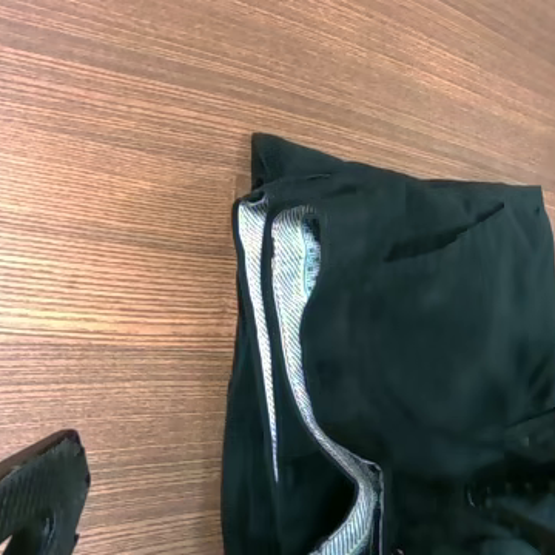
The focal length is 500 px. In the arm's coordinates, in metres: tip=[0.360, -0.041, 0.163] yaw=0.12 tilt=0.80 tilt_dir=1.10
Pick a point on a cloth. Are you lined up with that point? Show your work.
Cloth: at (398, 359)
Going straight down, the gripper lands at: (151, 404)
Offset right in the image ~ 0.146 m
Offset up in the image ~ 0.025 m
Image right, in the arm's axes = (cos(yaw), sin(yaw)) = (cos(0.12), sin(0.12)) = (0.993, 0.120)
Image up, in the arm's axes = (-sin(yaw), cos(yaw)) = (-0.120, 0.993)
Move = offset right * image right + offset up * image up = 0.146 * (0.993, 0.120) + 0.025 * (-0.120, 0.993) = (0.142, 0.042) m
Target = tip + move = (0.360, -0.041) + (0.142, 0.042) = (0.502, 0.001) m
Distance to move = sqrt(0.142**2 + 0.042**2) = 0.148 m
Lined up (within 0.02 m)? 0.148 >= 0.02, so no
